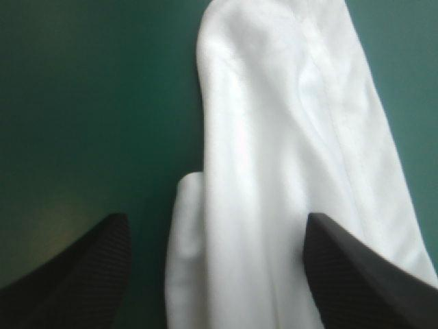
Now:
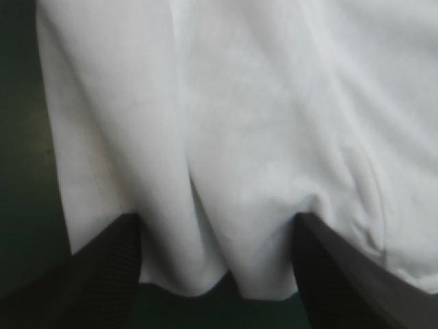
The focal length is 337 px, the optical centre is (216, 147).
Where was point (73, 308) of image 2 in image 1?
on the gripper
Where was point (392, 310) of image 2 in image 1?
on the gripper
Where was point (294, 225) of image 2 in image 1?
on the gripper
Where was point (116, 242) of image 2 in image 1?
on the gripper
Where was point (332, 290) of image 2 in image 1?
on the gripper
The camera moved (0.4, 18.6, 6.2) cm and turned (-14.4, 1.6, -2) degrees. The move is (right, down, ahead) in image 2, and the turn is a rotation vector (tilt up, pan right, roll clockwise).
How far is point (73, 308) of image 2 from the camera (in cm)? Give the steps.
In image 1: it moves with the camera, so can't triangulate
Depth ≈ 6.8 cm
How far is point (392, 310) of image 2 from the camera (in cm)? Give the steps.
In image 1: it moves with the camera, so can't triangulate
Depth ≈ 6.4 cm
